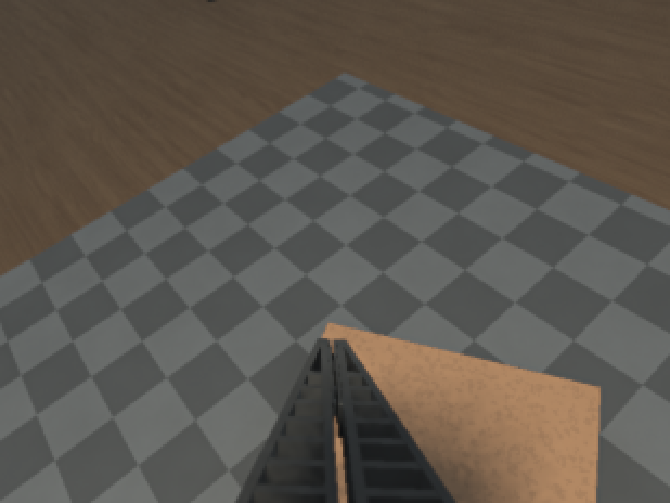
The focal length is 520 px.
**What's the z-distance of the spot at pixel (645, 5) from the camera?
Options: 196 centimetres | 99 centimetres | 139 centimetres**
196 centimetres

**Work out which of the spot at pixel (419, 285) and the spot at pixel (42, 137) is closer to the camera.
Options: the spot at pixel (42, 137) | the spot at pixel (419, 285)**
the spot at pixel (419, 285)

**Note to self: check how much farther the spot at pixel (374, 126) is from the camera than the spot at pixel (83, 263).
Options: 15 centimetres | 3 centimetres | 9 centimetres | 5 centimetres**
9 centimetres

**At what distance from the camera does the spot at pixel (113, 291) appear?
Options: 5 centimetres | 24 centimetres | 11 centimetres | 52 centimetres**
52 centimetres

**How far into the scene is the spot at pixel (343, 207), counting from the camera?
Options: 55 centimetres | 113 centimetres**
55 centimetres

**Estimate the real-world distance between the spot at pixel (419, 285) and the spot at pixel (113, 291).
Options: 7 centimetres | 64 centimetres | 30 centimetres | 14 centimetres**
30 centimetres

